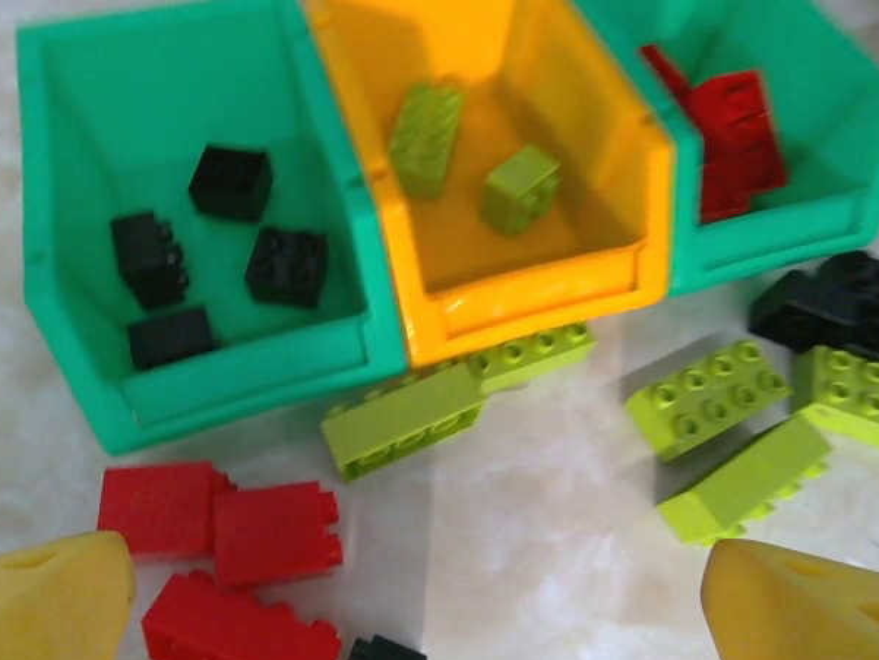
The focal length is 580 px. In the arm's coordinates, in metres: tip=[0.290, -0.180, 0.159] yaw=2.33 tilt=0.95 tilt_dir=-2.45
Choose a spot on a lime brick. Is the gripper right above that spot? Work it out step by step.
Lime brick: at (688, 409)
Going straight down, the gripper lands at: (382, 623)
Gap right in the picture ≈ 0.127 m
Gap up in the picture ≈ 0.083 m
Picture right, in the arm's axes = (cos(yaw), sin(yaw)) = (cos(2.33), sin(2.33)) = (-0.688, 0.725)
Picture up, in the arm's axes = (-sin(yaw), cos(yaw)) = (-0.725, -0.688)
Move = gap right * picture right + gap up * picture up = 0.127 * (-0.688, 0.725) + 0.083 * (-0.725, -0.688) = (-0.148, 0.035) m
New position = tip + move = (0.290, -0.180) + (-0.148, 0.035) = (0.142, -0.145) m
Distance to move = sqrt((-0.148)^2 + 0.035^2) = 0.152 m
Lined up (within 0.02 m)? 0.152 >= 0.02, so no
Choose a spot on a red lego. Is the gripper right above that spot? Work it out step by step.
Red lego: at (244, 647)
Going straight down, the gripper lands at: (382, 623)
Gap right in the picture ≈ -0.046 m
Gap up in the picture ≈ -0.010 m
Picture right, in the arm's axes = (cos(yaw), sin(yaw)) = (cos(2.33), sin(2.33)) = (-0.688, 0.725)
Picture up, in the arm's axes = (-sin(yaw), cos(yaw)) = (-0.725, -0.688)
Move = gap right * picture right + gap up * picture up = -0.046 * (-0.688, 0.725) + (-0.010) * (-0.725, -0.688) = (0.039, -0.026) m
New position = tip + move = (0.290, -0.180) + (0.039, -0.026) = (0.329, -0.206) m
Distance to move = sqrt(0.039^2 + (-0.026)^2) = 0.047 m
Lined up (within 0.02 m)? 0.047 >= 0.02, so no
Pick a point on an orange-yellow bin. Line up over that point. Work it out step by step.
Orange-yellow bin: at (541, 81)
Going straight down, the gripper lands at: (382, 623)
Gap right in the picture ≈ 0.071 m
Gap up in the picture ≈ 0.247 m
Picture right, in the arm's axes = (cos(yaw), sin(yaw)) = (cos(2.33), sin(2.33)) = (-0.688, 0.725)
Picture up, in the arm's axes = (-sin(yaw), cos(yaw)) = (-0.725, -0.688)
Move = gap right * picture right + gap up * picture up = 0.071 * (-0.688, 0.725) + 0.247 * (-0.725, -0.688) = (-0.228, -0.118) m
New position = tip + move = (0.290, -0.180) + (-0.228, -0.118) = (0.062, -0.298) m
Distance to move = sqrt((-0.228)^2 + (-0.118)^2) = 0.257 m
Already lined up (within 0.02 m)? 0.257 >= 0.02, so no
